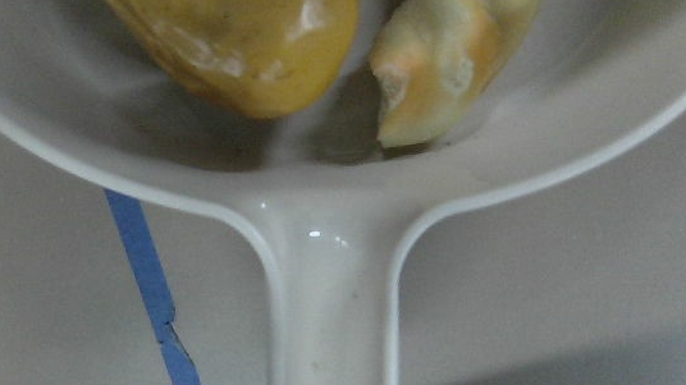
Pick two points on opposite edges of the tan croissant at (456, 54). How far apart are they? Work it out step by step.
True span ≈ 3.3 cm
Opposite edges: (397, 7), (491, 81)
Span in the image = √((491 − 397)² + (81 − 7)²) = 120 px
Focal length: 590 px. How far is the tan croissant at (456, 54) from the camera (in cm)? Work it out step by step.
Distance from the camera = focal length × true span / span in the image = 590 × 3.3 / 120 = 16.2 cm
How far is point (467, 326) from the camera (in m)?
0.21
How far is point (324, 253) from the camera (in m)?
0.14
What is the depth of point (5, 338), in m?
0.21
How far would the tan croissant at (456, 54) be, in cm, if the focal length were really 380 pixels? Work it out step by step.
Distance from the camera = focal length × true span / span in the image = 380 × 3.3 / 120 = 10.4 cm
